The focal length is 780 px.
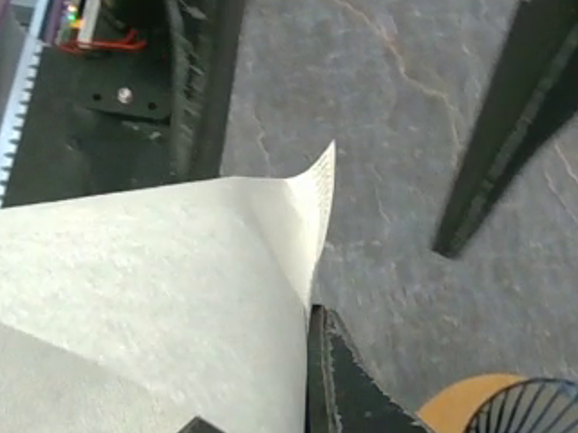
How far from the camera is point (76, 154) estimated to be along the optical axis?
566 millimetres

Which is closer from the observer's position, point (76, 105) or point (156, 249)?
point (156, 249)

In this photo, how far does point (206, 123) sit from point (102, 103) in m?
0.41

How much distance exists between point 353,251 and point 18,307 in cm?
47.3

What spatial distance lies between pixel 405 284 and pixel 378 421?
0.48m

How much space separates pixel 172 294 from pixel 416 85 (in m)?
0.55

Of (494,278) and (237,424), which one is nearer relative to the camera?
(237,424)

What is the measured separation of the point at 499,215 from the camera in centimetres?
59.6

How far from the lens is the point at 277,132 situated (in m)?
0.60

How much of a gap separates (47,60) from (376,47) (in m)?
0.26

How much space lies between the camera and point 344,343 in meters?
0.12

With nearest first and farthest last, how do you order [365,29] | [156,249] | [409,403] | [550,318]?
[156,249], [409,403], [550,318], [365,29]

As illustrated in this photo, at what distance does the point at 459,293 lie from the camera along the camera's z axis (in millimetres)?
567

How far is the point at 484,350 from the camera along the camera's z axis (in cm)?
55.2

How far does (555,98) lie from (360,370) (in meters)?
0.08

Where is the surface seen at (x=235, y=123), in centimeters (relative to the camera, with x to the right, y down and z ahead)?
(-4.0, -7.0, 59.8)

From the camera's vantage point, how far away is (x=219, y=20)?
16.6 centimetres

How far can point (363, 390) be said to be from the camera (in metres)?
0.10

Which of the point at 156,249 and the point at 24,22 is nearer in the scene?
the point at 156,249

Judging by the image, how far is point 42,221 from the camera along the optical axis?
0.11 metres

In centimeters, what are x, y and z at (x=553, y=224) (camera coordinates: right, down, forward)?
(20.7, 0.7, 59.9)

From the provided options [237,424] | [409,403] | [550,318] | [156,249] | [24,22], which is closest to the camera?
[237,424]

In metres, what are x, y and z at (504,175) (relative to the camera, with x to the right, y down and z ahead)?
(0.049, -0.009, 0.174)
